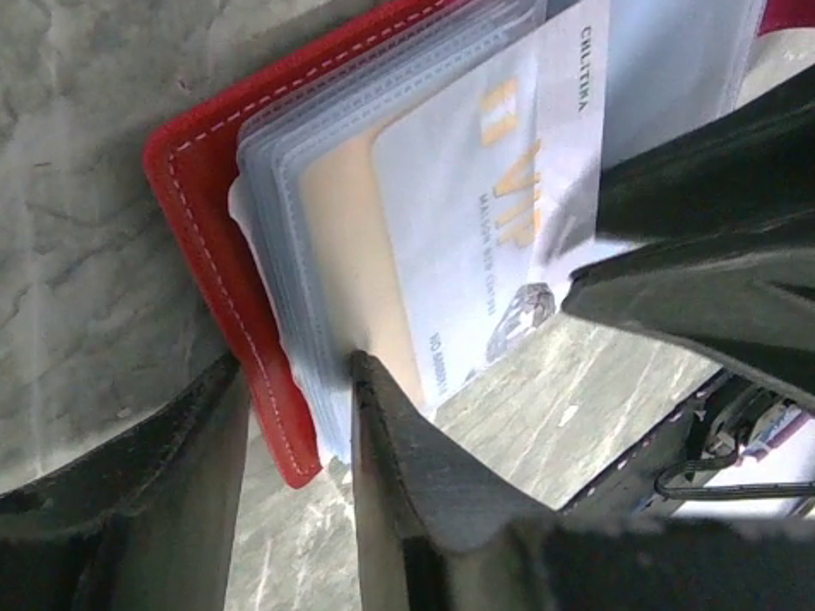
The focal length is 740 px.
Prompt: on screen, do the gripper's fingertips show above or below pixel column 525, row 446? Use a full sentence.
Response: The gripper's fingertips appear above pixel column 525, row 446 in the image.

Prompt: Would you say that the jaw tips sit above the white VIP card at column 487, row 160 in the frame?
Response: No.

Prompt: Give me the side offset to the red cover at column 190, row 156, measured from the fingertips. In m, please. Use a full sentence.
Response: With respect to the gripper tips, the lateral displacement of the red cover at column 190, row 156 is 0.015 m left.

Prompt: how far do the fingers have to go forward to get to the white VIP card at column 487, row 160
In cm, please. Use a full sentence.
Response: Projected onto the approach axis, the distance from the fingertips to the white VIP card at column 487, row 160 comes to 2.3 cm.

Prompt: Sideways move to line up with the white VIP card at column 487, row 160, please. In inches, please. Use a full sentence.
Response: The lateral move that lines the hand up with the white VIP card at column 487, row 160 is 1.4 in right.

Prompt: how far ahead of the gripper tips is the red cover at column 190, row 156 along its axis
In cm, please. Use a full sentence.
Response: To be level with the red cover at column 190, row 156, the gripper must still advance 0.5 cm.

